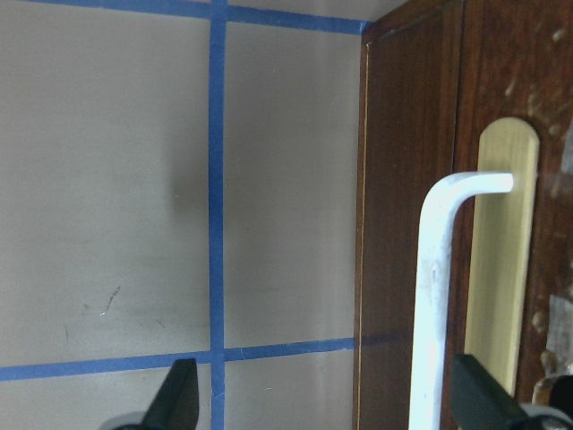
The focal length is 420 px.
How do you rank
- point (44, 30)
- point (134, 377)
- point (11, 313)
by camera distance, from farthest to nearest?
point (134, 377)
point (11, 313)
point (44, 30)

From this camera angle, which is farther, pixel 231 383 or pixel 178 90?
pixel 231 383

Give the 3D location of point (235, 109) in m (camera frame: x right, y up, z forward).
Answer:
(-0.037, 0.074, 0.287)

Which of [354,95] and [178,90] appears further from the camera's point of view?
[354,95]

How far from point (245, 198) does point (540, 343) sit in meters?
0.201

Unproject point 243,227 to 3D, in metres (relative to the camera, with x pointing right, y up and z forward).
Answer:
(-0.033, -0.008, 0.302)

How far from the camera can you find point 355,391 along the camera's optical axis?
342 mm

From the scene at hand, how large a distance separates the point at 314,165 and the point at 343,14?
0.353ft

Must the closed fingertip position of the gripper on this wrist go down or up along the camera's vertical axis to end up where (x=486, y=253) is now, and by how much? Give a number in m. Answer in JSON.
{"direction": "up", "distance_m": 0.042}

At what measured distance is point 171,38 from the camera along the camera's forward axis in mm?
270

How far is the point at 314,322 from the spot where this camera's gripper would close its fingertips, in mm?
170

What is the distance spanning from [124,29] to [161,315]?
7.63 inches

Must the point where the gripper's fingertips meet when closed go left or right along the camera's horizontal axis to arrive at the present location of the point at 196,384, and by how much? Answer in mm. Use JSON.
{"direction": "left", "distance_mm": 45}

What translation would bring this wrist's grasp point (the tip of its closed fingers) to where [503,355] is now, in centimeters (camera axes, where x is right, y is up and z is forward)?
(7.3, 0.2, 0.4)

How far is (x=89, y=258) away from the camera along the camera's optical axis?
281 millimetres

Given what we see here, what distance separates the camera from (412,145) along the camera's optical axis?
0.240 meters

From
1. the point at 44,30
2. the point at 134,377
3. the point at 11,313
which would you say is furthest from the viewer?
the point at 134,377

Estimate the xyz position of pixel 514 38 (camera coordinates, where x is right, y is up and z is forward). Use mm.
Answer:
(88, 70, 162)

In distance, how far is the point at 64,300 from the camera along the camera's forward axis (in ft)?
0.922

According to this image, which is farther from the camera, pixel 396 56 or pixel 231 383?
pixel 231 383

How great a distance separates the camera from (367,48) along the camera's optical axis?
0.291 metres

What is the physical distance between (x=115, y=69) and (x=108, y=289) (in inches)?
5.78

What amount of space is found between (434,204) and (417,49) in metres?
0.116

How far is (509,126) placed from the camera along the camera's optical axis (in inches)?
6.27

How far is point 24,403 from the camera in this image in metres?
0.286

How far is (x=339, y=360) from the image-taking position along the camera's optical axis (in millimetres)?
339

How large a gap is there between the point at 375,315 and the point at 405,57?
0.174 metres
